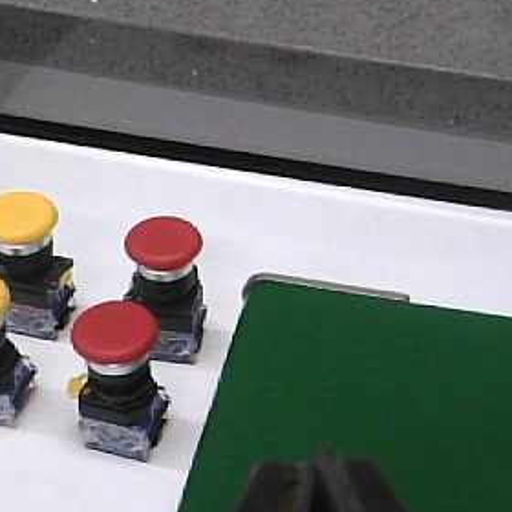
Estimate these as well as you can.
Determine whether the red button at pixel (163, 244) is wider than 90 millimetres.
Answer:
Nope
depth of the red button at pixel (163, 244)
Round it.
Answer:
Roughly 44 centimetres from the viewpoint.
